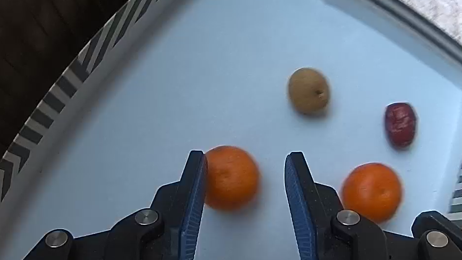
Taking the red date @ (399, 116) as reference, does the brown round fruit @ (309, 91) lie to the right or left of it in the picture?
left
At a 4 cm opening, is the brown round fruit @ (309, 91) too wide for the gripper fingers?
no
